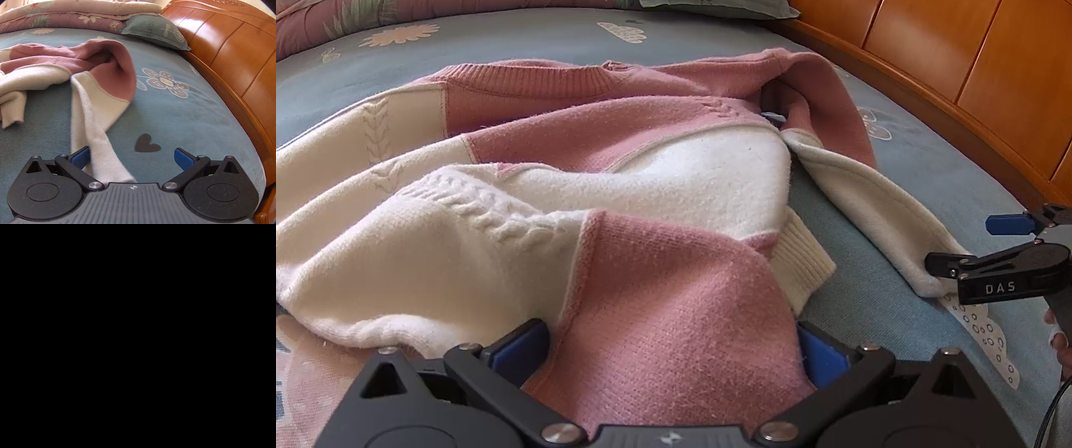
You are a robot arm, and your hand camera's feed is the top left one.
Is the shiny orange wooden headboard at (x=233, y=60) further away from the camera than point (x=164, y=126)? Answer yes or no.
yes
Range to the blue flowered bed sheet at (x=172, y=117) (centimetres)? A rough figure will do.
~26 centimetres
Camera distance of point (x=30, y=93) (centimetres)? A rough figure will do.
~18 centimetres
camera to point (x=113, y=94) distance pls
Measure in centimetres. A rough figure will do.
~23 centimetres
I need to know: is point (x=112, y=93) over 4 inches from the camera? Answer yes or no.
yes
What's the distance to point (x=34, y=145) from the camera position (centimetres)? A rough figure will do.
~13 centimetres
